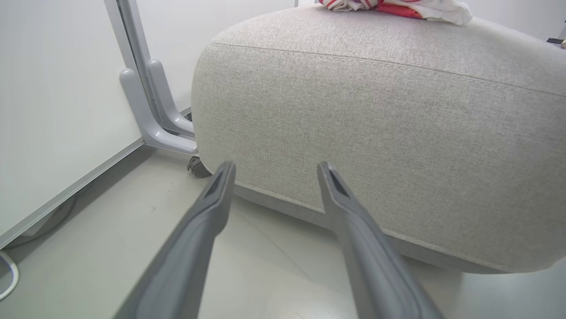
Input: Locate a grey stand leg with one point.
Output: (141,111)
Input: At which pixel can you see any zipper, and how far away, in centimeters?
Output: I can't see the zipper here.
